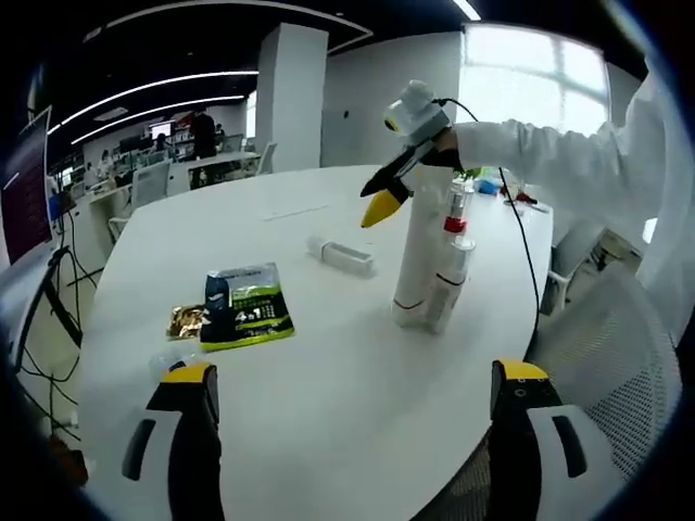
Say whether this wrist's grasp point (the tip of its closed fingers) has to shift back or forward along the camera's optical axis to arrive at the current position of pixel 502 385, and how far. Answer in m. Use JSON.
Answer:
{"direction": "back", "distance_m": 0.053}

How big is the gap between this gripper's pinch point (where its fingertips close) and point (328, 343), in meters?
0.132

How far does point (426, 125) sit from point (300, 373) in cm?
31.6

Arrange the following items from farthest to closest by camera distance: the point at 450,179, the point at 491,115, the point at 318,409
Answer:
1. the point at 491,115
2. the point at 450,179
3. the point at 318,409

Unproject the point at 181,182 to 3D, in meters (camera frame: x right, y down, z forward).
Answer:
(-1.653, -0.757, 1.685)

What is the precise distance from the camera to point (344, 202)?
26.96 inches

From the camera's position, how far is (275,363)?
216 mm

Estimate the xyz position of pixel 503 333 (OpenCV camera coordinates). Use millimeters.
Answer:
(210, 101, 262)

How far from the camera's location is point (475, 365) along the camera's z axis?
0.222m

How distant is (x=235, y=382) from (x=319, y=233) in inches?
13.81

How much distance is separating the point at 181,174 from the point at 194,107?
3.967 m

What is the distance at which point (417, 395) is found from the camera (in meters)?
0.193

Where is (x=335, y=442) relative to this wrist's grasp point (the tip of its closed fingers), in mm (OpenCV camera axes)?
(-13, 102, 26)

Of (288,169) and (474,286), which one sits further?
(288,169)

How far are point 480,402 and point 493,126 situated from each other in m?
0.325

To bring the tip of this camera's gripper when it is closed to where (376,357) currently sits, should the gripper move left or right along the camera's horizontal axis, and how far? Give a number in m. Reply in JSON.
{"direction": "right", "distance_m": 0.028}

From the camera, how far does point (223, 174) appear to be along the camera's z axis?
2.422m

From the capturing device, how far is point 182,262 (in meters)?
0.354

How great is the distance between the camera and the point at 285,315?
0.276 m

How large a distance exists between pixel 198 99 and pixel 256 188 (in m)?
5.555

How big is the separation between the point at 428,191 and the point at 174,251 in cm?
49.2

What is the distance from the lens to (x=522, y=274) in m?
0.400

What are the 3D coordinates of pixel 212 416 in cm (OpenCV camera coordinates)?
(-5.3, 5.9, 6.1)

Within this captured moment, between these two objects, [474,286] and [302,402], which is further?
[474,286]

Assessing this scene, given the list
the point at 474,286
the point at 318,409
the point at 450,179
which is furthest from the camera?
the point at 474,286

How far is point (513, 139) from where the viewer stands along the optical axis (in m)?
0.206

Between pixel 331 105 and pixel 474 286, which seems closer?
pixel 474 286
